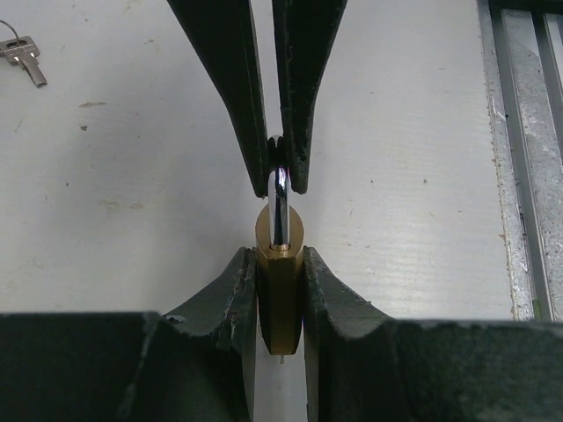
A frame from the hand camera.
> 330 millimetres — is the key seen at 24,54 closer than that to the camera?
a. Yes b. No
a
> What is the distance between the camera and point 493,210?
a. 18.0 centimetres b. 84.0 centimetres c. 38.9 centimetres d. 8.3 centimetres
a
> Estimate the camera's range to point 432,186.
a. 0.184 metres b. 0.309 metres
a
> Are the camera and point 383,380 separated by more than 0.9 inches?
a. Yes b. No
a
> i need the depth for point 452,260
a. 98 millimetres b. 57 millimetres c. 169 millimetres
c
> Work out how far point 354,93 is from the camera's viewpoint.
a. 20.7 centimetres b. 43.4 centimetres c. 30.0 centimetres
a
